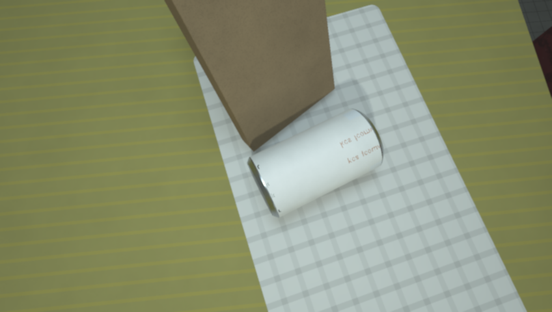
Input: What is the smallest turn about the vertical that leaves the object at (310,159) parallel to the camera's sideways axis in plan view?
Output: Approximately 27°.
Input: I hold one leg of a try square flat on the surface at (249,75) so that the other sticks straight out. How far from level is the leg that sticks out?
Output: Approximately 21°.
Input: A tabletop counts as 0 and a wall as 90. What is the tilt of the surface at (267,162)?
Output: Approximately 26°.
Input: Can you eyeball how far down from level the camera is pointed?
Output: Approximately 75°.
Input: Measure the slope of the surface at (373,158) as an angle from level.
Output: Approximately 53°.
